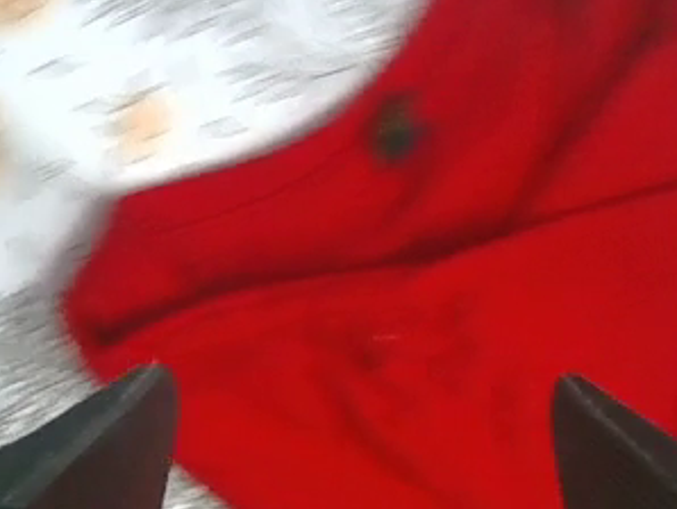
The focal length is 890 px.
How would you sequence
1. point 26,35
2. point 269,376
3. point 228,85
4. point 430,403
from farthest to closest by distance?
point 430,403
point 269,376
point 228,85
point 26,35

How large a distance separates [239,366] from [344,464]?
0.054 m

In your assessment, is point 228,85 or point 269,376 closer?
point 228,85

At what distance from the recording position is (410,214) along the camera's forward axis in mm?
250

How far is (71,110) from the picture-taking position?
209mm

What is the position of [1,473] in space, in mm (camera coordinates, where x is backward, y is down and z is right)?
(-97, 24, -37)

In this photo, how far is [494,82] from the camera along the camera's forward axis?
25.1 centimetres

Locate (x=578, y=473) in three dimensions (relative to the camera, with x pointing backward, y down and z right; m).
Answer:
(-0.128, 0.032, 0.035)

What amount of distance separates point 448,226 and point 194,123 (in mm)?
80

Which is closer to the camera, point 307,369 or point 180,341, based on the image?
point 180,341

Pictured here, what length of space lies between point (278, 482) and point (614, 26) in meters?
0.169

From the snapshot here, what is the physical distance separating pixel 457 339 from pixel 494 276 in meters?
0.022

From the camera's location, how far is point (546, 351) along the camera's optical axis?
294mm

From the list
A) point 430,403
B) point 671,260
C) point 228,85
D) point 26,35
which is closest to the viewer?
point 26,35

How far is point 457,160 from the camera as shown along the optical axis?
25.2 centimetres

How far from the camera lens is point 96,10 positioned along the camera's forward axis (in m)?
0.206

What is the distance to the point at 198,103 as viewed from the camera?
224 millimetres

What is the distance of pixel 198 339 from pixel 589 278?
0.136 meters

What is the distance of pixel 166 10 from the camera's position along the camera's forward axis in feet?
0.701

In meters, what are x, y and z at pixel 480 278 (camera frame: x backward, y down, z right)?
(-0.269, 0.007, 0.043)

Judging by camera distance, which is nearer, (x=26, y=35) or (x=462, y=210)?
(x=26, y=35)

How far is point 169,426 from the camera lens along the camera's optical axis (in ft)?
0.497

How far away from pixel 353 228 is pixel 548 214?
73 millimetres
